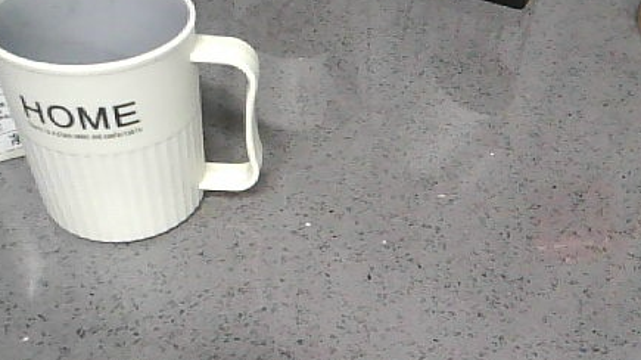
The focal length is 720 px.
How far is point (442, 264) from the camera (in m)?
0.347
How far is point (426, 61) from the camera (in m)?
0.472
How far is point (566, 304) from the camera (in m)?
0.336
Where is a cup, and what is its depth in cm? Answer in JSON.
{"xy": [96, 50], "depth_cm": 34.3}
